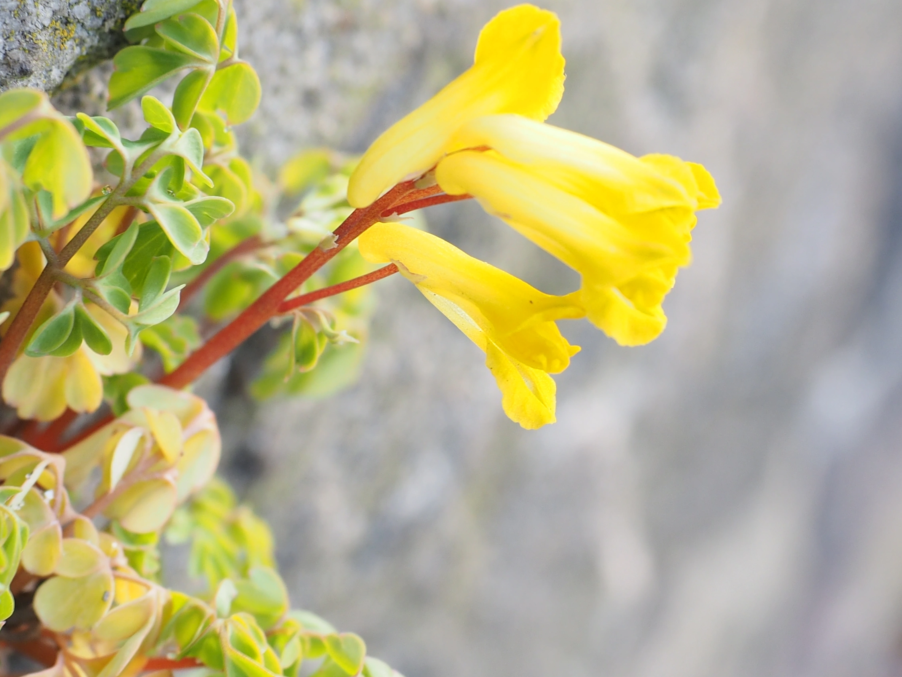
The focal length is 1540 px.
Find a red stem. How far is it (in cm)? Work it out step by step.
Pixel: (283, 288)
Opposite edges: (158, 384), (410, 182)
Size in the image = sqrt((410 - 158)**2 + (384 - 182)**2) = 323 px
Physical size ~ 2.3 cm
Depth = focal length * physical size / size in the image = 1540 * 2.3 / 323 = 11.0 cm
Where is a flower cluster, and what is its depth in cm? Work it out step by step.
Pixel: (540, 207)
Opposite edges: (459, 75), (624, 343)
Size in the image = sqrt((624 - 459)**2 + (343 - 75)**2) = 315 px
Physical size ~ 2.1 cm
Depth = focal length * physical size / size in the image = 1540 * 2.1 / 315 = 10.3 cm
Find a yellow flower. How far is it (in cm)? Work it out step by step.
Pixel: (588, 211)
Opposite edges: (459, 130), (679, 266)
Size in the image = sqrt((679 - 459)**2 + (266 - 130)**2) = 259 px
Physical size ~ 1.7 cm
Depth = focal length * physical size / size in the image = 1540 * 1.7 / 259 = 10.1 cm
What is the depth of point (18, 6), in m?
0.108
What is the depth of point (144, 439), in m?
0.114
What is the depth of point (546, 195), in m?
0.099
